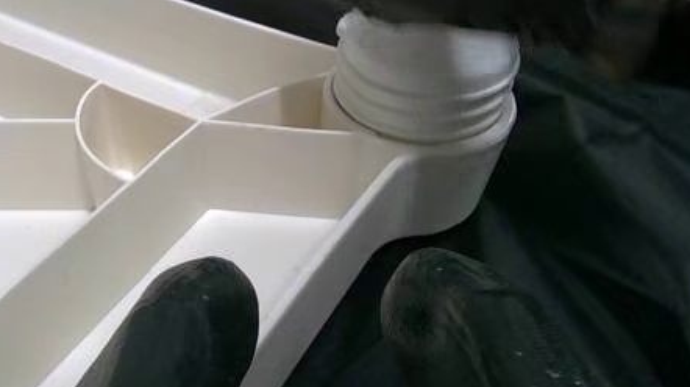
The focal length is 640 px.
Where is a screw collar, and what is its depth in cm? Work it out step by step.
Location: (422, 85)
Opposite edges: (333, 69), (509, 97)
Size in pixels = √((509 - 333)² + (97 - 69)²) = 178 px
True size ≈ 4.3 cm
Distance from the camera = focal length · true size / size in pixels = 640 · 4.3 / 178 = 15.5 cm
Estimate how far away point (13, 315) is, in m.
0.132
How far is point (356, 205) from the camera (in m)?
0.146
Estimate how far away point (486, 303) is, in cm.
7.3
